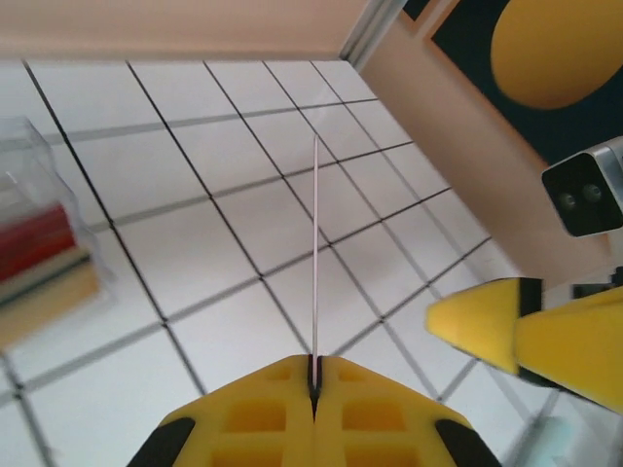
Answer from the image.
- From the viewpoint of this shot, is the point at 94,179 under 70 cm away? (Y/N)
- Y
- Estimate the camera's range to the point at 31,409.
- roughly 24.3 cm
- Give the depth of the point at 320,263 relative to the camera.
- roughly 41.7 cm
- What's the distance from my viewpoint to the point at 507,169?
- roughly 61.7 cm
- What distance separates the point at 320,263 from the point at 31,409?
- roughly 26.9 cm
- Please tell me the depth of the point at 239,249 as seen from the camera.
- roughly 37.8 cm
